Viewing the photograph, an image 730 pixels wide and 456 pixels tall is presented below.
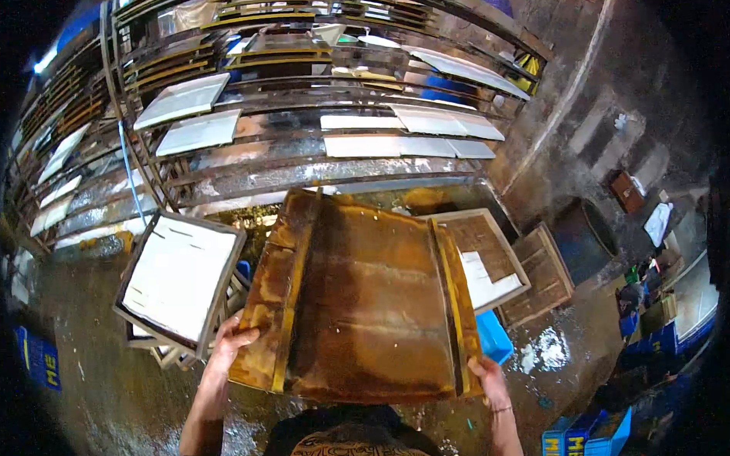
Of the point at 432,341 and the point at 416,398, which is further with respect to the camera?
the point at 432,341

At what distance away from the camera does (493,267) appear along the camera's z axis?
1.16m

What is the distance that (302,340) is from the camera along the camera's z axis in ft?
1.21

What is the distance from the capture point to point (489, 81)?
1.16m

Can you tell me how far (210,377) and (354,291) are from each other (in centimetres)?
32.2

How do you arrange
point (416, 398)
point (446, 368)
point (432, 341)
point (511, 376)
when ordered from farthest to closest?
point (511, 376) > point (432, 341) > point (446, 368) > point (416, 398)

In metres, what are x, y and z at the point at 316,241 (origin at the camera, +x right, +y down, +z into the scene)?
(-0.109, 0.031, 0.530)

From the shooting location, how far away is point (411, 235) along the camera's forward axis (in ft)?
2.14

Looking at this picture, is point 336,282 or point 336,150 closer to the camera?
point 336,282

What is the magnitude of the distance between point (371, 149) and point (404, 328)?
54.56 inches

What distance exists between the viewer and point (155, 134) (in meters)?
1.04

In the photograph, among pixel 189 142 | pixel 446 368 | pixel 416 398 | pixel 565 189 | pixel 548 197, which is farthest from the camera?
pixel 548 197

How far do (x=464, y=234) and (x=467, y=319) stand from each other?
2.790 ft

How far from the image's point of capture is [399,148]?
1698 mm

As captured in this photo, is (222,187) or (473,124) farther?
(222,187)

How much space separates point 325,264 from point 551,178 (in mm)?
2248

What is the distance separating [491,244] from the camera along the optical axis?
49.11 inches

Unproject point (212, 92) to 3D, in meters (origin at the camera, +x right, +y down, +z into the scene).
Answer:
(-0.845, -0.759, 0.955)

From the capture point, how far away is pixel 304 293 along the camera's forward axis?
0.43 m

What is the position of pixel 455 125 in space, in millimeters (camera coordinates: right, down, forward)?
(673, -766, 1564)

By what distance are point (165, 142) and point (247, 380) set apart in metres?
1.43

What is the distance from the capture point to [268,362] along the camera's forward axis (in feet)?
1.04

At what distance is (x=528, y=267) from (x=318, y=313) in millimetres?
1610
